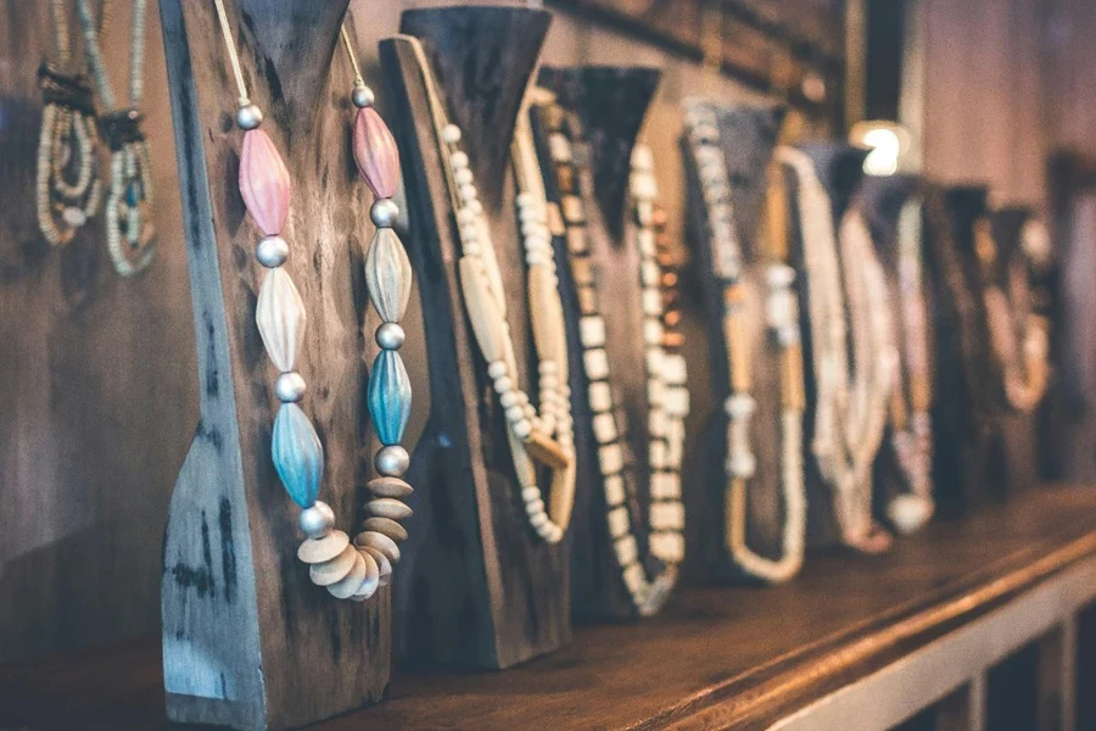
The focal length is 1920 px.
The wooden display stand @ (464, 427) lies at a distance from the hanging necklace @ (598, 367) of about 14 cm.
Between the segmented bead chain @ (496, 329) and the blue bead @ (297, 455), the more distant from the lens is the segmented bead chain.
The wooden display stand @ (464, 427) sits 102 cm from the camera.
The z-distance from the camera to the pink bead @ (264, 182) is 89 cm.
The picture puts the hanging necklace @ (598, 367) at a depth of 114 cm.
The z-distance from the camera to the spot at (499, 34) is 104 cm.
